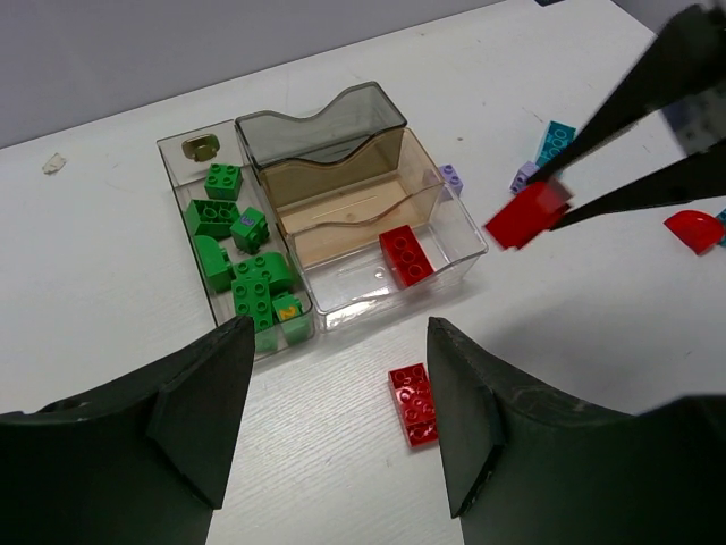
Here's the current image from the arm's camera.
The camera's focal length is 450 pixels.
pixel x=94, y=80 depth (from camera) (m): 0.499
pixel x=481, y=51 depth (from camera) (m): 0.619
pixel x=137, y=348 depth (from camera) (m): 0.401
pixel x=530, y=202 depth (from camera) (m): 0.239
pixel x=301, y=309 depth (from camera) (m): 0.398
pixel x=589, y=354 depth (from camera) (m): 0.411
